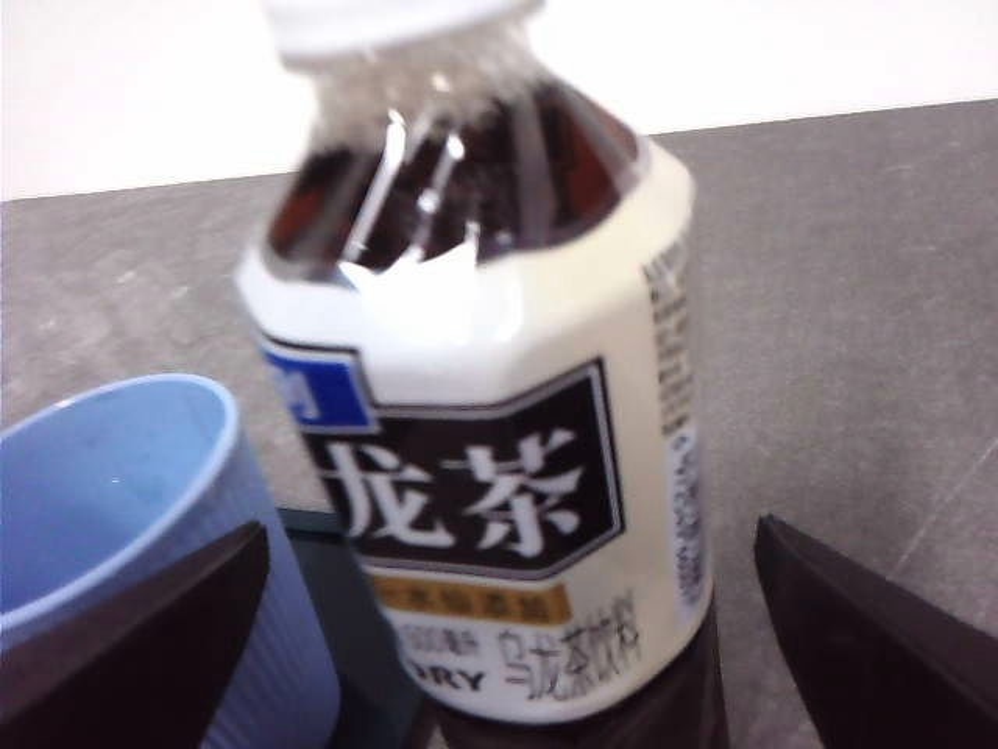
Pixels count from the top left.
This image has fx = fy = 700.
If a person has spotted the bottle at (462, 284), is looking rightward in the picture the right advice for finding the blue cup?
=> no
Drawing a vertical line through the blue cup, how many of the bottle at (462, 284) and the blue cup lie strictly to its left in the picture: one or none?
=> none
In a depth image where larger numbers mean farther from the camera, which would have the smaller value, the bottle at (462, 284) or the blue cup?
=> the bottle
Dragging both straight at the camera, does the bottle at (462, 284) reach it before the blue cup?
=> yes
